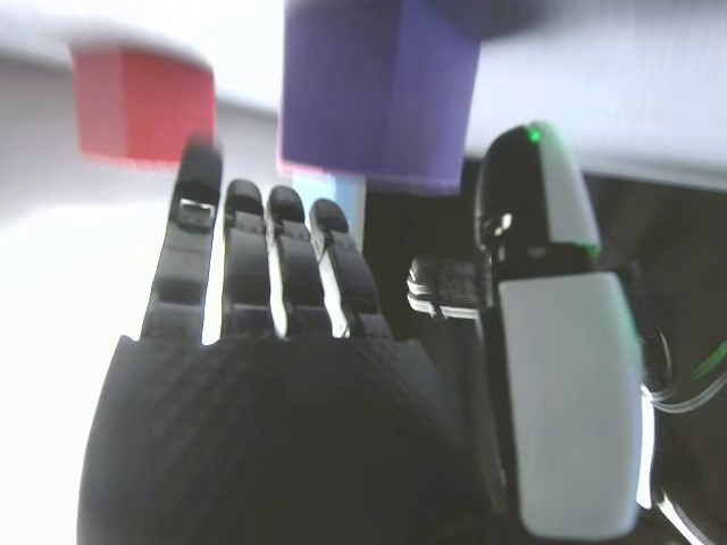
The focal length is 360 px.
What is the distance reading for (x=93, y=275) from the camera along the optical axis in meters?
0.382

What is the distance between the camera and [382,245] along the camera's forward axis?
818 millimetres

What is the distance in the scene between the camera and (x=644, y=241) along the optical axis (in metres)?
0.721

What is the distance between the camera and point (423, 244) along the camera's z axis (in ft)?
2.738

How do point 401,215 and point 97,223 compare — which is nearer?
point 97,223

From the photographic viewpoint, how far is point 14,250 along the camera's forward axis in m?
0.322

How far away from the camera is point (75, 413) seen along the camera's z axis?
0.402 metres

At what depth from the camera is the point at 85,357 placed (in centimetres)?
39.7

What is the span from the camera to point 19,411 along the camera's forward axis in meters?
0.359

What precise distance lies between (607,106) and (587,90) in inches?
1.32

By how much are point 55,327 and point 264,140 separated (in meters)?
0.339

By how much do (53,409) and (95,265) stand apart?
0.557ft

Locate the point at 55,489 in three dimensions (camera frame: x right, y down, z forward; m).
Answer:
(-0.371, 0.236, 0.405)

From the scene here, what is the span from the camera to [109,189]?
0.370 meters

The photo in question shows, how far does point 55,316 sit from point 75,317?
0.019 metres

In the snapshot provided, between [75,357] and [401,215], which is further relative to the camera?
[401,215]

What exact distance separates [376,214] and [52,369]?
2.001 feet

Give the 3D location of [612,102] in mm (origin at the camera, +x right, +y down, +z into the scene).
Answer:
(137, -105, 191)

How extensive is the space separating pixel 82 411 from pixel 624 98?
57.3cm

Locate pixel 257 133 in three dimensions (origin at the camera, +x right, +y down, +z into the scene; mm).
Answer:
(-147, -217, 487)
